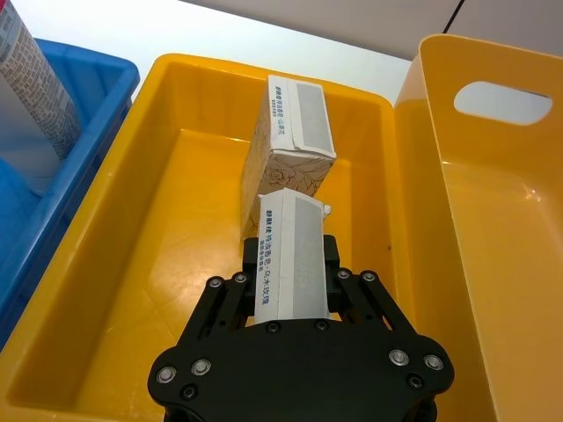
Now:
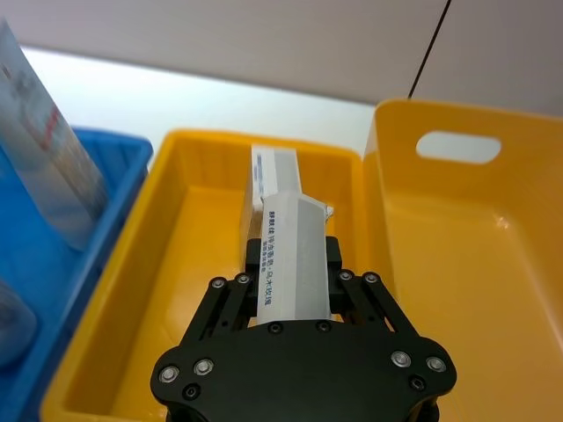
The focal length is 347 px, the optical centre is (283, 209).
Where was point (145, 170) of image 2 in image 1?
[128, 100]
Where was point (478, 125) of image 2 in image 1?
[535, 76]
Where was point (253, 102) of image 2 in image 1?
[260, 35]
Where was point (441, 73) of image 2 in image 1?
[480, 18]
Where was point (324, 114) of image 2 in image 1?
[341, 57]
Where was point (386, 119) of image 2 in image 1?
[429, 59]
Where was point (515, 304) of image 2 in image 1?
[544, 286]
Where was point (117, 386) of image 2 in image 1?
[89, 361]
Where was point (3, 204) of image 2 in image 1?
out of view
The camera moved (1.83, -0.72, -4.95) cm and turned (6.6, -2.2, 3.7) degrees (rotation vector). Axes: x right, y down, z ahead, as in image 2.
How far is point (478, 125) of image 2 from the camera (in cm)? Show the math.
Same point in image 1: (535, 76)
Lens distortion: small
Corrected for the turn = (535, 76) rotated by (-6.6, 2.2, -3.7) degrees = (538, 101)
Shift in x = 538 - 478 = 60 px
Pixels from centre = 538 - 283 = 255 px
Depth = (focal length * move right - pixels from centre * move ahead) / shift = (347 * 1.83 - 255 * (-4.95)) / 60 = (635.01 - (-1262.25)) / 60 = 1897.26 / 60 = 31.6 cm
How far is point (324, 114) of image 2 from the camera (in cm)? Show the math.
Same point in image 1: (341, 57)
Lens distortion: small
Corrected for the turn = (341, 57) rotated by (-6.6, 2.2, -3.7) degrees = (344, 98)
Shift in x = 344 - 324 = 20 px
Pixels from centre = 344 - 283 = 61 px
Depth = (focal length * move right - pixels from centre * move ahead) / shift = (347 * 1.83 - 61 * (-4.95)) / 20 = (635.01 - (-301.95)) / 20 = 936.96 / 20 = 46.8 cm
